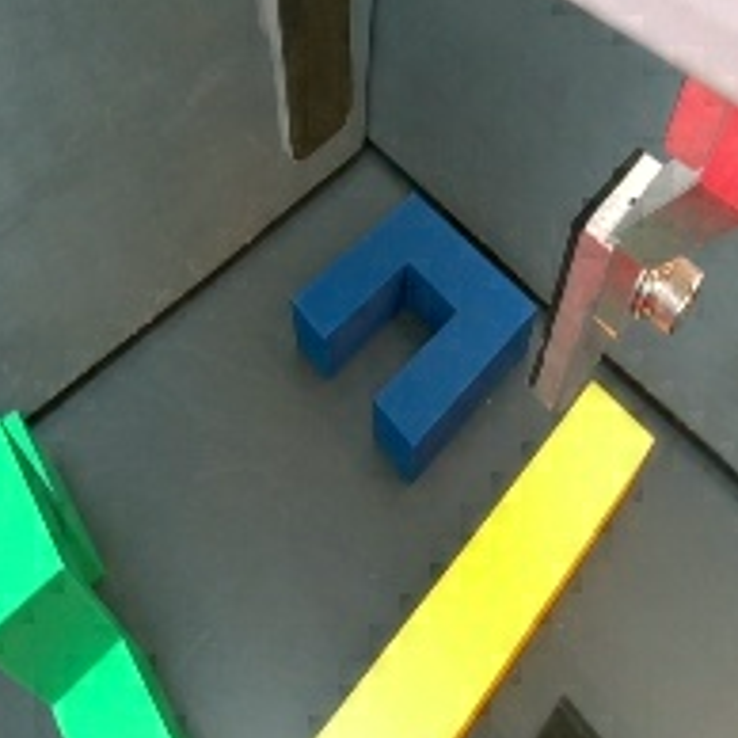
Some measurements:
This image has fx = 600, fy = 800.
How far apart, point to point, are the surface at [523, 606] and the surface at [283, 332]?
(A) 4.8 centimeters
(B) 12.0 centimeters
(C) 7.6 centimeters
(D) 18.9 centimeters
D
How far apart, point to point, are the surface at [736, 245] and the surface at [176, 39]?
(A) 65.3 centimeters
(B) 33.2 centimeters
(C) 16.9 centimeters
B
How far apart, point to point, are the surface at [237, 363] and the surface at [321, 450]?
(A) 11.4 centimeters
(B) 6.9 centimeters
B
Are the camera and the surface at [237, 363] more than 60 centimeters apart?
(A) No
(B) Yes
A
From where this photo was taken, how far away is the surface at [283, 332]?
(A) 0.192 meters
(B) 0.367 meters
B
